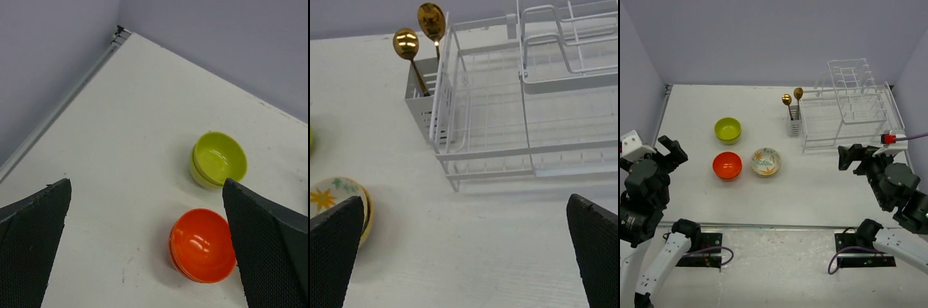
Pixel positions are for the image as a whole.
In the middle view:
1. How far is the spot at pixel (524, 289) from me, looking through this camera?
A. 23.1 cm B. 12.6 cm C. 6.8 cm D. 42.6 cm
D
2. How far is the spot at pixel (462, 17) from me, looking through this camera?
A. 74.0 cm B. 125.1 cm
A
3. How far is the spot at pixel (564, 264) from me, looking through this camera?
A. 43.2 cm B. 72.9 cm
A
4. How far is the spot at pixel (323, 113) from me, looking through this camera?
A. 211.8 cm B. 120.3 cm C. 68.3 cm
C
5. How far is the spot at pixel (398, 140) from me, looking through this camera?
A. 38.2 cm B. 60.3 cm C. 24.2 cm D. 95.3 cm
B
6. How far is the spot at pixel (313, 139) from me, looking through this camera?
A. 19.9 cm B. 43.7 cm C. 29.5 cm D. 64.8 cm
D
